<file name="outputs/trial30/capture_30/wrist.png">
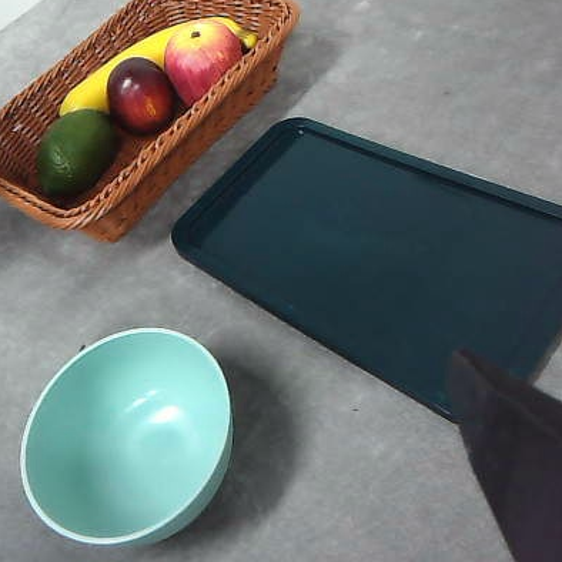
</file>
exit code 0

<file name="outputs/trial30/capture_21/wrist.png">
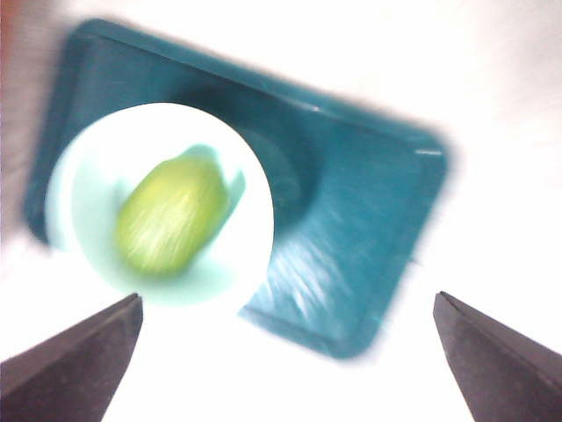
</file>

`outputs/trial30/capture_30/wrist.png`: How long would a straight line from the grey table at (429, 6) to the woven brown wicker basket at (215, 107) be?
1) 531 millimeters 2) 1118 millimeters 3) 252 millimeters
3)
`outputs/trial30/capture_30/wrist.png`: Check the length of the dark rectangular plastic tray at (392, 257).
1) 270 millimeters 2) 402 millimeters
1)
